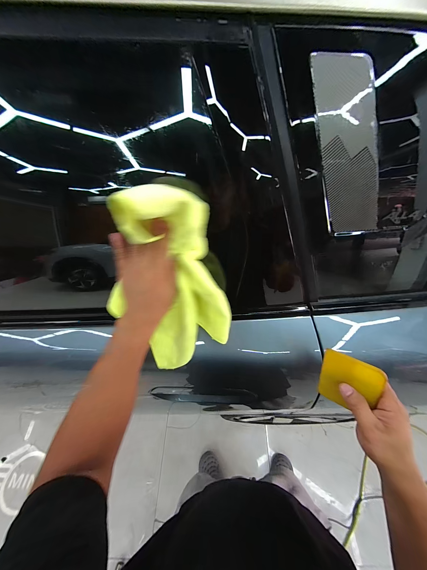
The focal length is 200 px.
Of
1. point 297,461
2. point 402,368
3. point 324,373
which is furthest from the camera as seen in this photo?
point 402,368

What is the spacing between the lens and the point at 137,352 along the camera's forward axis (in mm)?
324

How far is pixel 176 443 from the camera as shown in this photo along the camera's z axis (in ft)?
3.86

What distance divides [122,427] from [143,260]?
0.26 metres

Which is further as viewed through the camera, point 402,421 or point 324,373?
point 324,373

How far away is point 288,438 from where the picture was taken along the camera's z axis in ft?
3.87

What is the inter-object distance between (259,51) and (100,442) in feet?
1.73

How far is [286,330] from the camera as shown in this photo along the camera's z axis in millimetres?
914

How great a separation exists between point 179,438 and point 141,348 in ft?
3.88

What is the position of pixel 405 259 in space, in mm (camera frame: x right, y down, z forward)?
(1124, -151, 1182)

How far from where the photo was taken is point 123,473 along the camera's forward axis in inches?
42.31

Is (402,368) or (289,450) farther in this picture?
(402,368)

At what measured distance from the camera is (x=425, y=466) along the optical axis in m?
1.12

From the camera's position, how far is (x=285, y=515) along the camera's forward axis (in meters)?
0.40

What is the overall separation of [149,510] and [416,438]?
149.9 centimetres

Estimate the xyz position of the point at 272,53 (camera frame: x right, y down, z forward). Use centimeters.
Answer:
(6.3, -24.9, 21.7)

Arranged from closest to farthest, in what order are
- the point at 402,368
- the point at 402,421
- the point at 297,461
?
1. the point at 402,421
2. the point at 297,461
3. the point at 402,368

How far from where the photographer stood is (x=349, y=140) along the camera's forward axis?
25.5 cm

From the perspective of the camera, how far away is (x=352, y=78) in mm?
225

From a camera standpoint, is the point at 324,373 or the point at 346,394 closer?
the point at 346,394

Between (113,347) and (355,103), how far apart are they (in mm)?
451

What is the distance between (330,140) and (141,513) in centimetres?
159.7

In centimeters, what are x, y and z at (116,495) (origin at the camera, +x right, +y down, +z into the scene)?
(-49.1, 106.0, 102.1)
